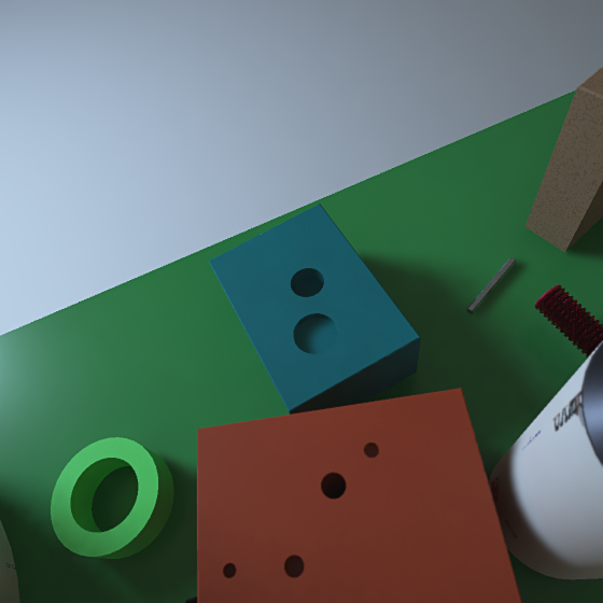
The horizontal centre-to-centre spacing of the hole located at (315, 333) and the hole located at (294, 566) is 0.093 m.
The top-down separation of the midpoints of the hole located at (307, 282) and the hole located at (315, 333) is 0.027 m.
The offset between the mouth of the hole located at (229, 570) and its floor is 0.005 m.
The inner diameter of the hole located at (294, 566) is 0.006 m.
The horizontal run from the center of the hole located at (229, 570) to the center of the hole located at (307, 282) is 0.124 m.
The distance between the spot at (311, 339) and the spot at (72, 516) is 0.132 m.
